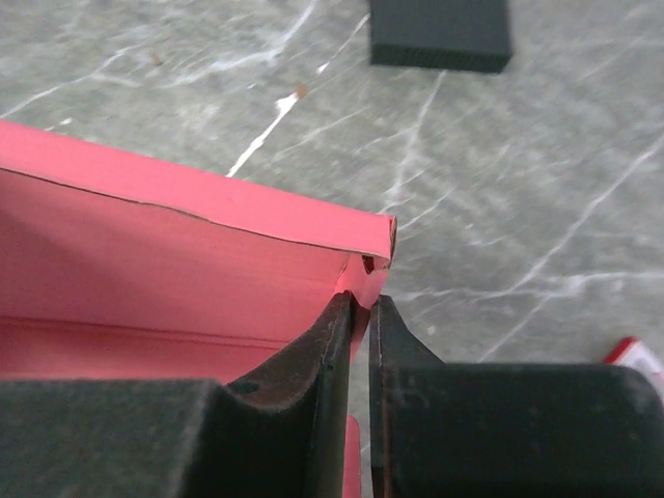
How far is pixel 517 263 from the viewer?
0.296 m

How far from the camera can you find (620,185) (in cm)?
31.4

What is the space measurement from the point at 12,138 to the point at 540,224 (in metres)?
0.291

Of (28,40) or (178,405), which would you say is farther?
(28,40)

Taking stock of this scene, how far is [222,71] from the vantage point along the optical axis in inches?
12.32

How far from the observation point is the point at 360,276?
0.445 ft

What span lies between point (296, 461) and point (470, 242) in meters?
0.264

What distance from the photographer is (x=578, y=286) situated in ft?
0.967

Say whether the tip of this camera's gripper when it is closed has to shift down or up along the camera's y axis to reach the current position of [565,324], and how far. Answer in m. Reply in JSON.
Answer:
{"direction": "down", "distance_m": 0.033}

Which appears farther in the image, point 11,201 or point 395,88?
point 395,88

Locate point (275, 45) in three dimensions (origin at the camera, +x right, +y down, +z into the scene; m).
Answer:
(-0.039, -0.143, 0.320)

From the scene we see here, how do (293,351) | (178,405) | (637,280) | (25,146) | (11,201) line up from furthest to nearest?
(637,280) > (11,201) > (25,146) > (293,351) > (178,405)

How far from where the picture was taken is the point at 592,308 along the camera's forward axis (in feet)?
0.957

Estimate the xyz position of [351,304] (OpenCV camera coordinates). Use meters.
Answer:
(0.006, 0.016, 0.133)

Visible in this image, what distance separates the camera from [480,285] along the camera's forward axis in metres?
0.291

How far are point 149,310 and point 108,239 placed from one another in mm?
32

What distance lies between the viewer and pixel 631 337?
27.8 centimetres

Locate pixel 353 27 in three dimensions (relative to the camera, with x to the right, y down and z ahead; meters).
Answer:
(0.016, -0.162, 0.328)

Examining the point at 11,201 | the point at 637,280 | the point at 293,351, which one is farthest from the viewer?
the point at 637,280

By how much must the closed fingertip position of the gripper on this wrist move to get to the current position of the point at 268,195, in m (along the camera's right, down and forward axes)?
(-0.028, -0.033, -0.022)

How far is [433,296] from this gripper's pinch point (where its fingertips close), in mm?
149

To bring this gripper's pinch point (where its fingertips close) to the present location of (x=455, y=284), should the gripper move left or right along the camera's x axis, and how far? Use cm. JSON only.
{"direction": "right", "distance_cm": 7.1}

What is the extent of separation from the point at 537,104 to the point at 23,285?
12.94 inches

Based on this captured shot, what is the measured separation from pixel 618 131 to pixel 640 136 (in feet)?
0.062

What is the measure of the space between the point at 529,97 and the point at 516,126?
0.029m

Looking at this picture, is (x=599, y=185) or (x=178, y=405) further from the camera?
(x=599, y=185)

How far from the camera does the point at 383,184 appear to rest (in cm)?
30.2
